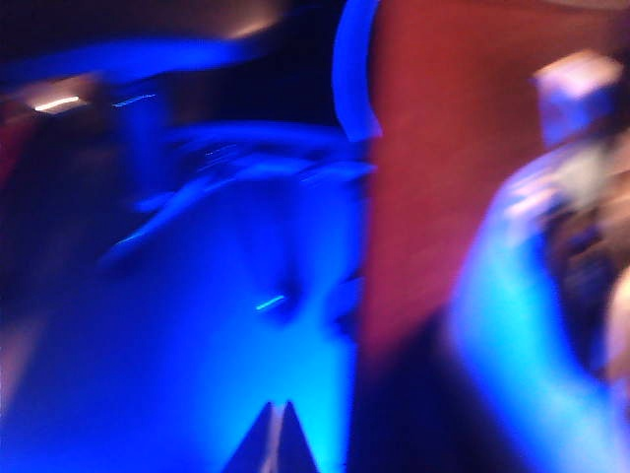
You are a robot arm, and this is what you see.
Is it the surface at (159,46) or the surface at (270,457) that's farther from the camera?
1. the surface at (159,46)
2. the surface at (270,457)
1
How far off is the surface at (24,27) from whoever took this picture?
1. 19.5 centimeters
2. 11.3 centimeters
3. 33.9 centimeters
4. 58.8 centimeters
3
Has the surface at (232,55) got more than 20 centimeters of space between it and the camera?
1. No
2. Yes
2
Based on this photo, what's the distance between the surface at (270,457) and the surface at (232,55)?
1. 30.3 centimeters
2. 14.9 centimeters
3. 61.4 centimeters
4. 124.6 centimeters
1
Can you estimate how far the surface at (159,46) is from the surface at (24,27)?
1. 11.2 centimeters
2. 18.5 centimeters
1
